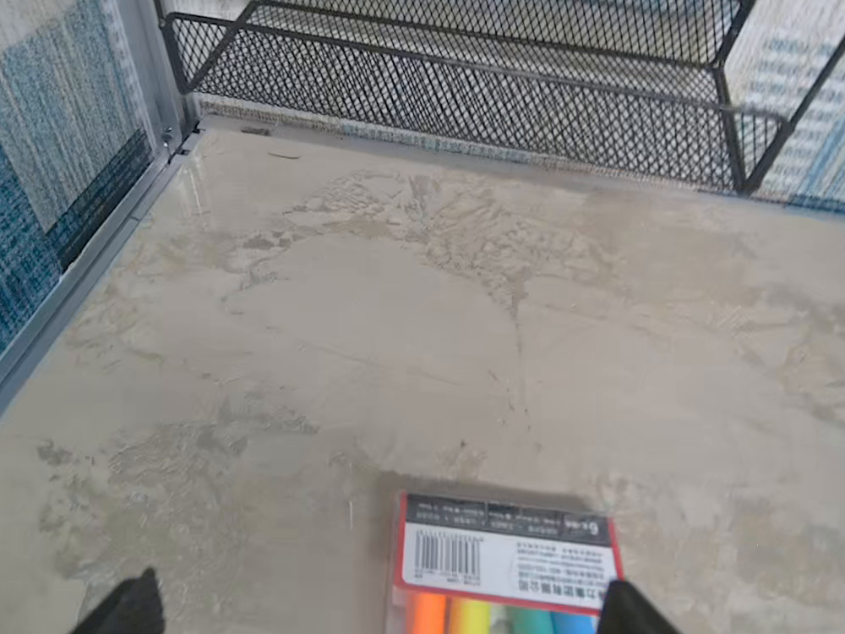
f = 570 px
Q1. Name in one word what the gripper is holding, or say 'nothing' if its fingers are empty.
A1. Nothing

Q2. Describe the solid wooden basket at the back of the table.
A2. The basket at the back is not solid wood; it is made of black mesh.

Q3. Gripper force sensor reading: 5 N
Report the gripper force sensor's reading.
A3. 5 N

Q4. Distance of the marker pack at pixel column 509, row 561 from the gripper fingertips? Give it in m.
A4. 0.156 metres

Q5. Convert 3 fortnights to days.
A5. Three fortnights is 42 days.

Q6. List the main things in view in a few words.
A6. Pack of colored sticks, black mesh basket, tabletop, patterned fabric, gripper fingertips

